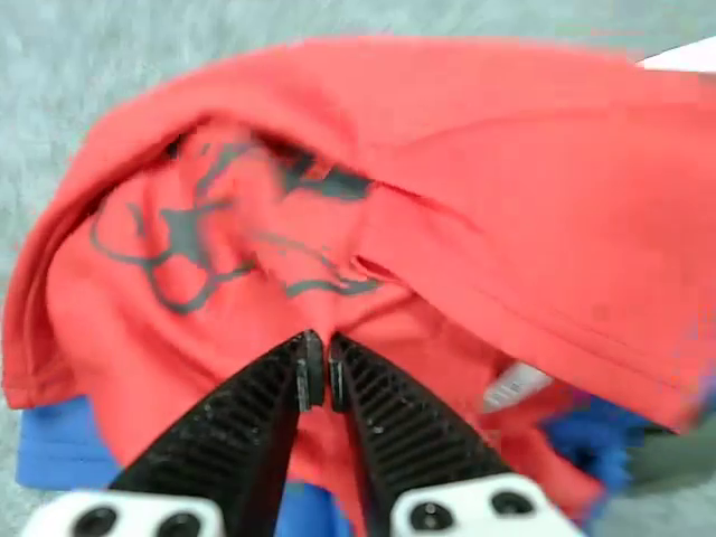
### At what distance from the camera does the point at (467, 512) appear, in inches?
Somewhere near 2.9 inches.

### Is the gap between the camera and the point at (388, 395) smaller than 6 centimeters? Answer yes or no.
No.

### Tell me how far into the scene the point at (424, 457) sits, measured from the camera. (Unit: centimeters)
It's about 8.8 centimeters away.

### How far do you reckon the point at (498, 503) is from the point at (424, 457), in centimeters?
About 1.5 centimeters apart.

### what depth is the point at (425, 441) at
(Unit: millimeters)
The point at (425, 441) sits about 92 millimeters away.

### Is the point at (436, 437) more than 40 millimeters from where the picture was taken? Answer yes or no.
Yes.

